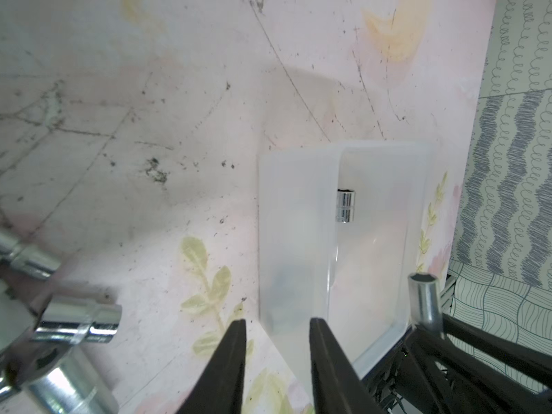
[INFO] closer to camera (the surface at (90,102) vs the surface at (520,315)): surface at (90,102)
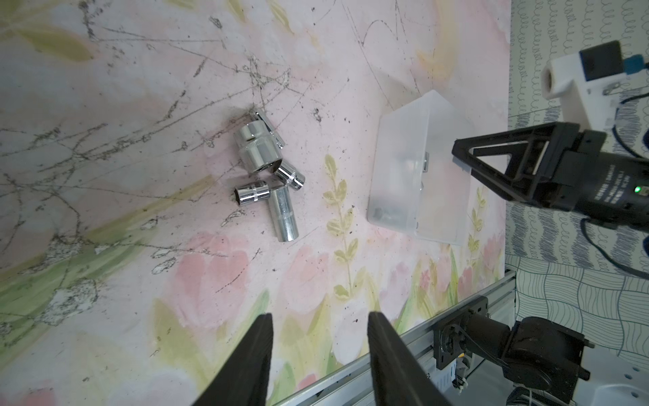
[INFO] closer to camera (the surface at (501,278) vs the surface at (339,94)): surface at (339,94)
